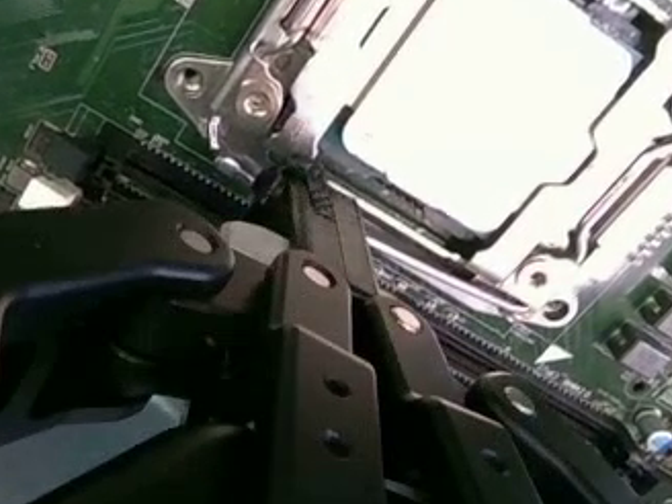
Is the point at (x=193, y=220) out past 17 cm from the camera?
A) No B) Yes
A
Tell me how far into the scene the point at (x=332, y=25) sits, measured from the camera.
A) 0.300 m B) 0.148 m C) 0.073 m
B
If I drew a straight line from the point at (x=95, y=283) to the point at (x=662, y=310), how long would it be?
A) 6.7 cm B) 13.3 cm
B
